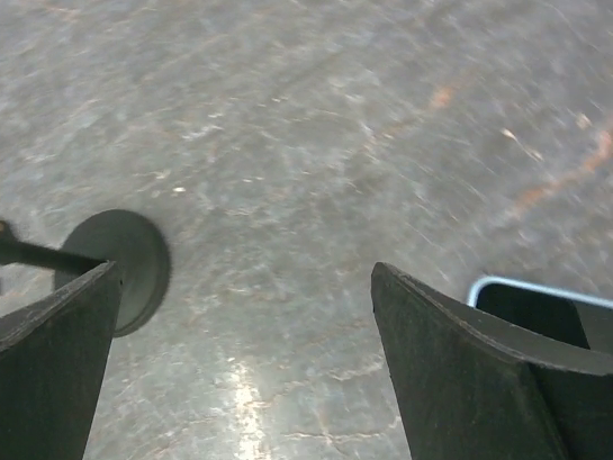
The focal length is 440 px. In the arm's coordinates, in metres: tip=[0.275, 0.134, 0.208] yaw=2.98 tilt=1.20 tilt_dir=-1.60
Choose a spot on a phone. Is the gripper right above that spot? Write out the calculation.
Phone: pixel (540, 315)
Where the gripper would land: (333, 318)
Error right in the picture ≈ 0.132 m
Error up in the picture ≈ -0.004 m
Picture right, in the arm's axes = (cos(yaw), sin(yaw)) = (cos(2.98), sin(2.98)) = (-0.987, 0.161)
Picture up, in the arm's axes = (-sin(yaw), cos(yaw)) = (-0.161, -0.987)
Move = error right * picture right + error up * picture up = 0.132 * (-0.987, 0.161) + (-0.004) * (-0.161, -0.987) = (-0.130, 0.025) m
New position = tip + move = (0.275, 0.134) + (-0.130, 0.025) = (0.145, 0.159) m
Distance to move = sqrt((-0.130)^2 + 0.025^2) = 0.132 m
Lined up (within 0.02 m)? 0.132 >= 0.02, so no
